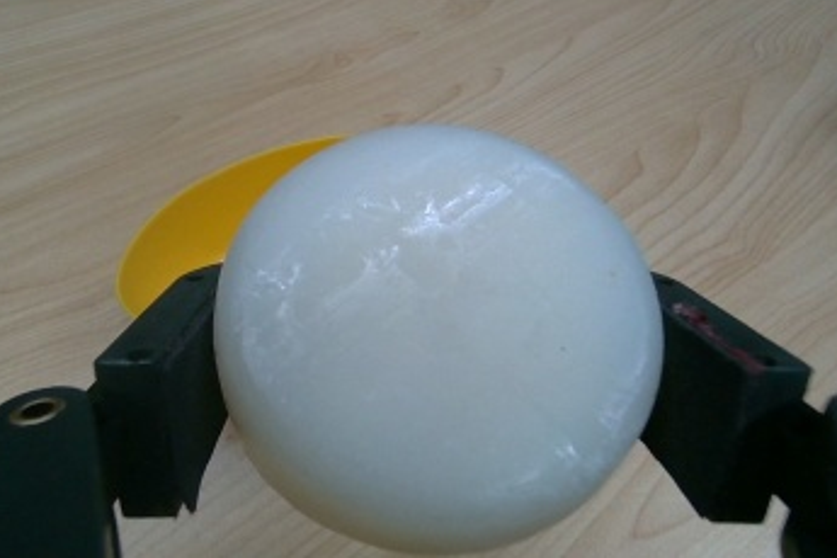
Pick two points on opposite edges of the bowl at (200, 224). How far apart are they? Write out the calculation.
Actual size ≈ 9.7 cm
Edges: (117, 282), (335, 137)
Apparent size = √((335 - 117)² + (282 - 137)²) = 262 px
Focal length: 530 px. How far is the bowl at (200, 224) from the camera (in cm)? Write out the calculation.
Depth = focal length · actual size / apparent size = 530 · 9.7 / 262 = 19.6 cm
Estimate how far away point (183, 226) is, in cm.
19.2
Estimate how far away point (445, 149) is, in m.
0.078
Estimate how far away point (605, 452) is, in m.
0.067
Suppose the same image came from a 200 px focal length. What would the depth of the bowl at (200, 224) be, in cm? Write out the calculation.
Depth = focal length · actual size / apparent size = 200 · 9.7 / 262 = 7.4 cm
